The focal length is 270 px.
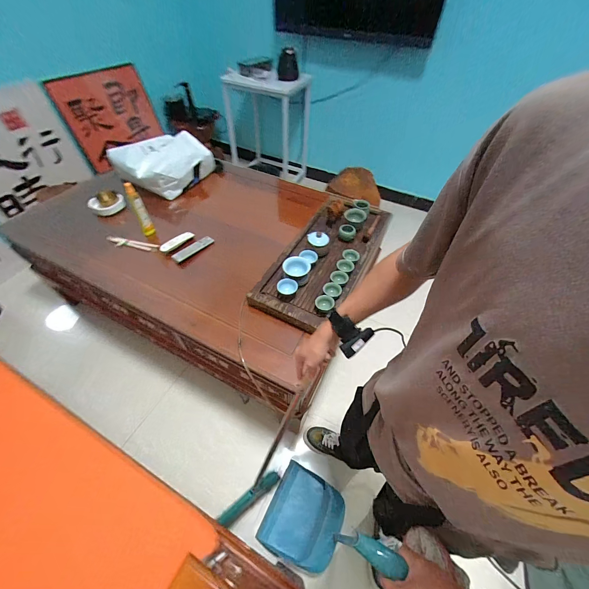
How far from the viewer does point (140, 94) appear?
5.809 ft

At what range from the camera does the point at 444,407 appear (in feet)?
0.898

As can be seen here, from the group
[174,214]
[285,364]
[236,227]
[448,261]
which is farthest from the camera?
[236,227]

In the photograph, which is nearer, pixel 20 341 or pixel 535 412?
pixel 535 412

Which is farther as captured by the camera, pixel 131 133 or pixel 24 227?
pixel 131 133

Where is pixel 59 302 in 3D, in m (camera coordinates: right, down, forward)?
(-1.454, 0.051, 1.687)

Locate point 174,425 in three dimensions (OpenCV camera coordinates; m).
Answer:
(-0.506, 0.550, 1.147)

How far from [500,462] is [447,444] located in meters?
0.057

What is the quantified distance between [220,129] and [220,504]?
2.608 m

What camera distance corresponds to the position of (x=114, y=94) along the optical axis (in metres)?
1.699

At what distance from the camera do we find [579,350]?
169mm

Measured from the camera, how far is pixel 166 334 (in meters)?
1.021

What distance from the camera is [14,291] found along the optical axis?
151.3 centimetres

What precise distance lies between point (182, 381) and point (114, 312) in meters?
0.422

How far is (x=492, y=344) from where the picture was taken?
216 millimetres

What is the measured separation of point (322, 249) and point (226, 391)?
80.7 centimetres

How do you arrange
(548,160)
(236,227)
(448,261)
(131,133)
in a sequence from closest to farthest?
(548,160) < (448,261) < (236,227) < (131,133)

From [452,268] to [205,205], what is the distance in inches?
55.12

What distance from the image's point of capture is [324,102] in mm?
2163

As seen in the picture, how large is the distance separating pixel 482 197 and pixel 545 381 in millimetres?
149

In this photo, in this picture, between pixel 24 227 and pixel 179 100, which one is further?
pixel 179 100

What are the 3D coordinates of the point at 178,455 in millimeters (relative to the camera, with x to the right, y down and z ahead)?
(-459, 640, 1080)

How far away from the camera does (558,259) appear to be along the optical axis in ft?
0.575
